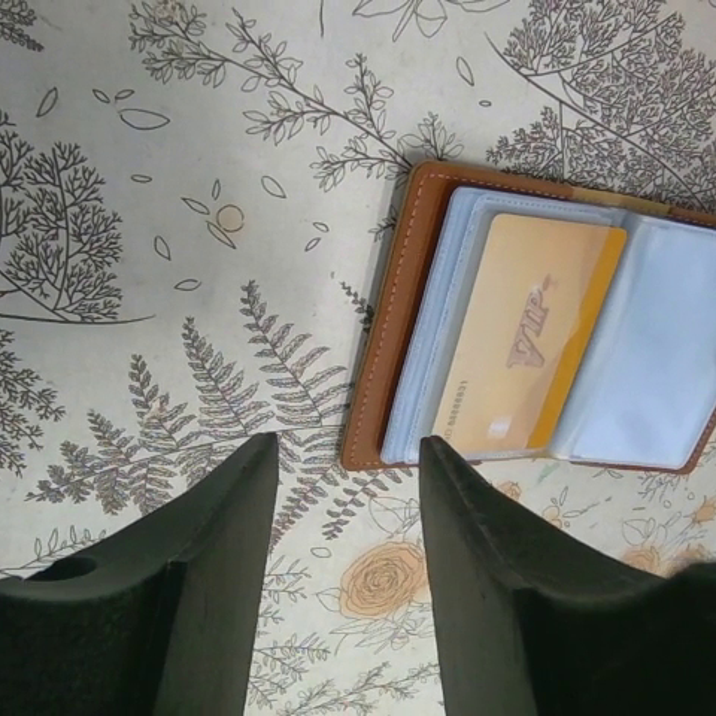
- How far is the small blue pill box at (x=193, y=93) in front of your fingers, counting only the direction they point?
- I don't see the small blue pill box anywhere in the frame.
- Point to the yellow card.
- (x=528, y=336)
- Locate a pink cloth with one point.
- I don't see any pink cloth in this image.
